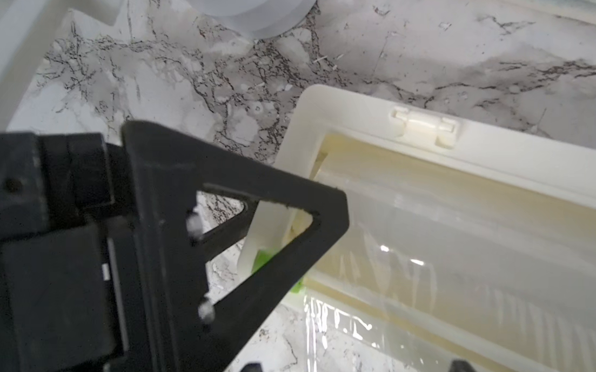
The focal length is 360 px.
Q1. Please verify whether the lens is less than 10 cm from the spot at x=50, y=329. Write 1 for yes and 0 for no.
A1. 1

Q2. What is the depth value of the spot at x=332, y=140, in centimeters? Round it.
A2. The depth is 17 cm.

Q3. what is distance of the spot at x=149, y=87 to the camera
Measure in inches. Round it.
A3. I'd say 13 in.

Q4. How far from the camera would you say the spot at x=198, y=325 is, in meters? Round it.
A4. Roughly 0.10 m from the viewpoint.

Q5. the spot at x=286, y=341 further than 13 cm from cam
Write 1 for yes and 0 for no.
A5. 1

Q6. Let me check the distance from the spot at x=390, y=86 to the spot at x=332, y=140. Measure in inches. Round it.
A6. It comes to 4 in.

